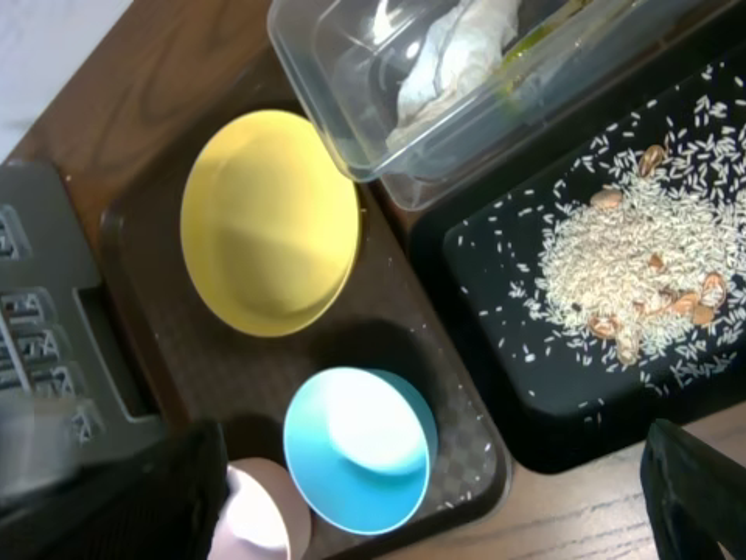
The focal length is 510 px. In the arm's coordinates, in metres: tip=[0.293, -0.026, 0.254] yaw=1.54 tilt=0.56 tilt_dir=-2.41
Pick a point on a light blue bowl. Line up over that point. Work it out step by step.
Light blue bowl: at (361, 437)
Going straight down, the gripper lands at: (587, 321)
Gap right in the image ≈ -0.172 m
Gap up in the image ≈ -0.104 m
Image right, in the arm's axes = (cos(yaw), sin(yaw)) = (cos(1.54), sin(1.54)) = (0.031, 1.000)
Image up, in the arm's axes = (-sin(yaw), cos(yaw)) = (-1.000, 0.031)
Move = gap right × image right + gap up × image up = -0.172 × (0.031, 1.000) + (-0.104) × (-1.000, 0.031) = (0.099, -0.175) m
New position = tip + move = (0.293, -0.026) + (0.099, -0.175) = (0.392, -0.201) m
Length of the move = √(0.099² + (-0.175)²) = 0.201 m
Lined up to begin with (within 0.02 m)? 0.201 ≥ 0.02, so no
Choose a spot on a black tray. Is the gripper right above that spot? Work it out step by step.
Black tray: at (575, 411)
Going straight down, the gripper lands at: (587, 321)
Gap right in the image ≈ -0.006 m
Gap up in the image ≈ -0.062 m
Image right, in the arm's axes = (cos(yaw), sin(yaw)) = (cos(1.54), sin(1.54)) = (0.031, 1.000)
Image up, in the arm's axes = (-sin(yaw), cos(yaw)) = (-1.000, 0.031)
Move = gap right × image right + gap up × image up = -0.006 × (0.031, 1.000) + (-0.062) × (-1.000, 0.031) = (0.062, -0.008) m
New position = tip + move = (0.293, -0.026) + (0.062, -0.008) = (0.355, -0.034) m
Length of the move = √(0.062² + (-0.008)²) = 0.063 m
Lined up (within 0.02 m)? 0.063 ≥ 0.02, so no
